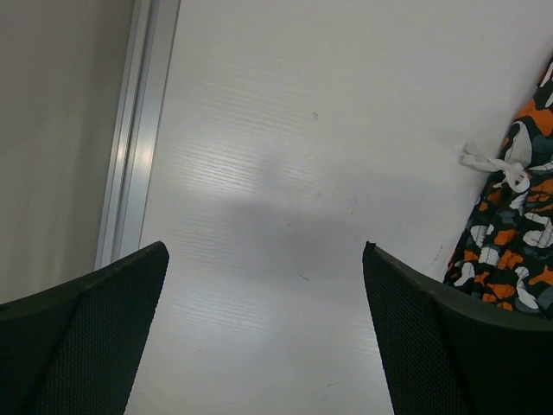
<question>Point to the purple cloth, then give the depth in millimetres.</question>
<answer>I'd need a view that shows the purple cloth, and this one doesn't.</answer>
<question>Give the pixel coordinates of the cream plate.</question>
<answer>I can't see the cream plate here.</answer>
